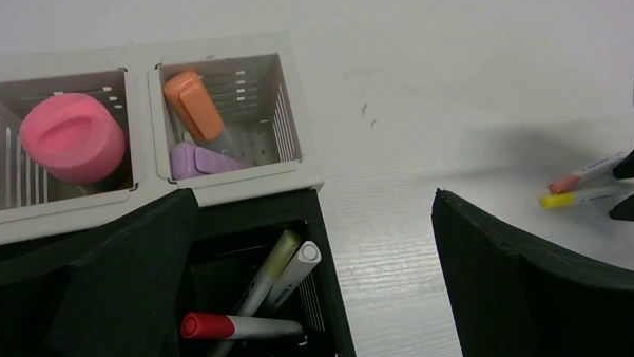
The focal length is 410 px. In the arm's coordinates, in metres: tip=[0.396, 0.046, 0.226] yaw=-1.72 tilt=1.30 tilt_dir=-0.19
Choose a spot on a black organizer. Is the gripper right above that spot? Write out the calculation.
Black organizer: at (232, 237)
Where the gripper would land: (290, 250)
Gap right in the image: about -0.033 m
Gap up in the image: about 0.007 m
Image right, in the arm's axes = (cos(yaw), sin(yaw)) = (cos(-1.72), sin(-1.72)) = (-0.149, -0.989)
Image up, in the arm's axes = (-sin(yaw), cos(yaw)) = (0.989, -0.149)
Move = gap right * image right + gap up * image up = -0.033 * (-0.149, -0.989) + 0.007 * (0.989, -0.149) = (0.012, 0.032) m
New position = tip + move = (0.396, 0.046) + (0.012, 0.032) = (0.408, 0.078) m
Length of the move = sqrt(0.012^2 + 0.032^2) = 0.034 m
Lined up (within 0.02 m)? 0.034 >= 0.02, so no
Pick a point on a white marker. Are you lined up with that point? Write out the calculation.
White marker: at (307, 258)
Where the gripper would land: (290, 250)
Gap right in the image: about 0.007 m
Gap up in the image: about -0.008 m
Image right, in the arm's axes = (cos(yaw), sin(yaw)) = (cos(-1.72), sin(-1.72)) = (-0.149, -0.989)
Image up, in the arm's axes = (-sin(yaw), cos(yaw)) = (0.989, -0.149)
Move = gap right * image right + gap up * image up = 0.007 * (-0.149, -0.989) + (-0.008) * (0.989, -0.149) = (-0.009, -0.006) m
New position = tip + move = (0.396, 0.046) + (-0.009, -0.006) = (0.387, 0.040) m
Length of the move = sqrt((-0.009)^2 + (-0.006)^2) = 0.011 m
Lined up (within 0.02 m)? 0.011 < 0.02, so yes
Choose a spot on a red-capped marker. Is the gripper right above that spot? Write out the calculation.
Red-capped marker: at (199, 326)
Where the gripper would land: (290, 250)
Gap right in the image: about -0.045 m
Gap up in the image: about -0.040 m
Image right, in the arm's axes = (cos(yaw), sin(yaw)) = (cos(-1.72), sin(-1.72)) = (-0.149, -0.989)
Image up, in the arm's axes = (-sin(yaw), cos(yaw)) = (0.989, -0.149)
Move = gap right * image right + gap up * image up = -0.045 * (-0.149, -0.989) + (-0.040) * (0.989, -0.149) = (-0.033, 0.050) m
New position = tip + move = (0.396, 0.046) + (-0.033, 0.050) = (0.363, 0.096) m
Length of the move = sqrt((-0.033)^2 + 0.050^2) = 0.060 m
Lined up (within 0.02 m)? 0.060 >= 0.02, so no
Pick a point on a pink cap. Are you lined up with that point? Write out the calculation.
Pink cap: at (70, 134)
Where the gripper would land: (290, 250)
Gap right in the image: about -0.113 m
Gap up in the image: about 0.047 m
Image right, in the arm's axes = (cos(yaw), sin(yaw)) = (cos(-1.72), sin(-1.72)) = (-0.149, -0.989)
Image up, in the arm's axes = (-sin(yaw), cos(yaw)) = (0.989, -0.149)
Move = gap right * image right + gap up * image up = -0.113 * (-0.149, -0.989) + 0.047 * (0.989, -0.149) = (0.063, 0.105) m
New position = tip + move = (0.396, 0.046) + (0.063, 0.105) = (0.459, 0.151) m
Length of the move = sqrt(0.063^2 + 0.105^2) = 0.122 m
Lined up (within 0.02 m)? 0.122 >= 0.02, so no
